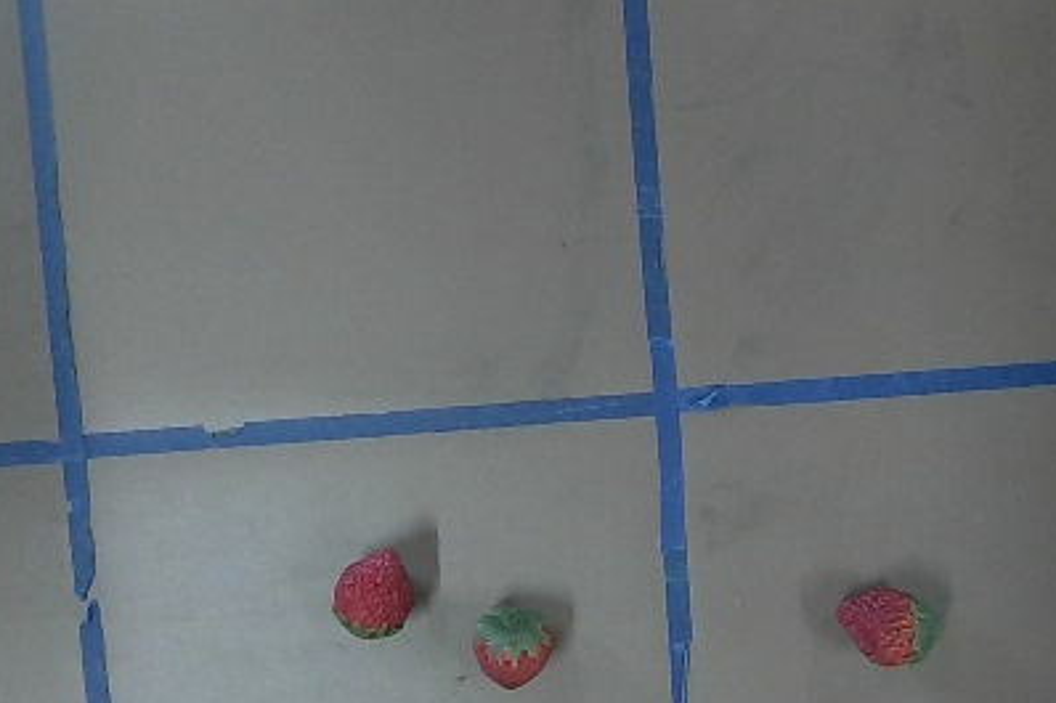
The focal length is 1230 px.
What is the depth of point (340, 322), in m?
0.50
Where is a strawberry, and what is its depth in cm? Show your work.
Pixel: (372, 590)
Edges: (336, 616), (410, 580)
Size in the image = sqrt((410 - 336)**2 + (616 - 580)**2) = 82 px
Real size ~ 3.2 cm
Distance = focal length * real size / size in the image = 1230 * 3.2 / 82 = 48.0 cm
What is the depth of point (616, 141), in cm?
50.0
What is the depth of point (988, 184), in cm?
50.5
